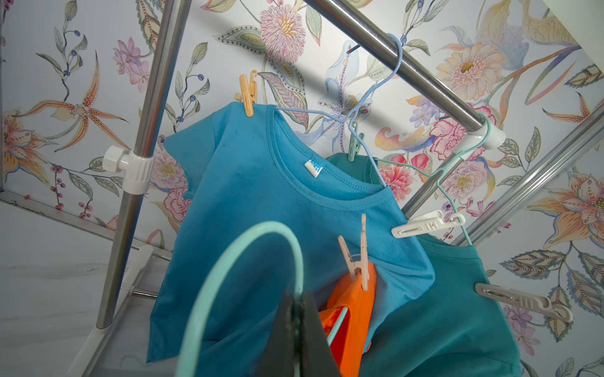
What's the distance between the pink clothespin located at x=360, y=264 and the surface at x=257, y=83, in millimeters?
approx. 398 mm

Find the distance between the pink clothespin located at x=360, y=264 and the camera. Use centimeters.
approx. 24 cm

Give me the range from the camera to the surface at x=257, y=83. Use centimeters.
approx. 46 cm

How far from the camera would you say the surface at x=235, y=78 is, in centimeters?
approx. 45 cm

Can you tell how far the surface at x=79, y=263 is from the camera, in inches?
approx. 19 in

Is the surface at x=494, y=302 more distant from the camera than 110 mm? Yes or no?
yes

